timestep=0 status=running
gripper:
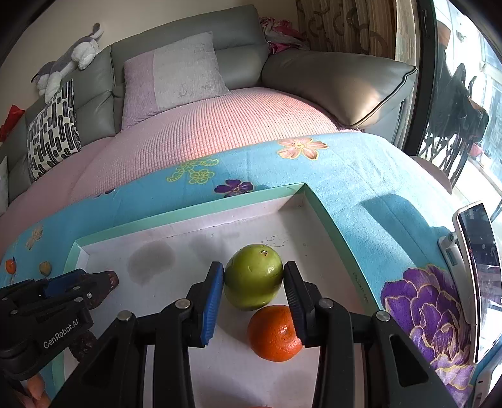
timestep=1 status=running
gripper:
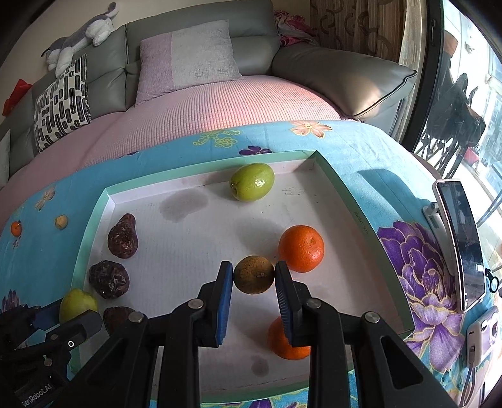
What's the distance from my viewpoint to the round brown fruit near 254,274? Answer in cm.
11.3cm
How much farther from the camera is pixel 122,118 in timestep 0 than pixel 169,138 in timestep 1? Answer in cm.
18.0cm
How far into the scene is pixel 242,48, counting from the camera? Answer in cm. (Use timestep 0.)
68.9cm
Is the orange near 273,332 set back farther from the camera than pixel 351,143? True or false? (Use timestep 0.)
False
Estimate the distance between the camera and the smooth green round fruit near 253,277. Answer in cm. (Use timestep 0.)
10.5cm
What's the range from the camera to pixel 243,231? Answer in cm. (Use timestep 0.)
19.3cm
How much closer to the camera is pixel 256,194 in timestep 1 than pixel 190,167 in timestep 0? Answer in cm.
9.2cm
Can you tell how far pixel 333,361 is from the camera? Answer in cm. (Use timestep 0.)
4.2cm
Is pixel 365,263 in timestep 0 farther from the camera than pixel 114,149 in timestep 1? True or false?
False
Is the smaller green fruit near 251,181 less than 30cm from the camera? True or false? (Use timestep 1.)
True
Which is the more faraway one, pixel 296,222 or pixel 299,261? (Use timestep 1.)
Pixel 296,222
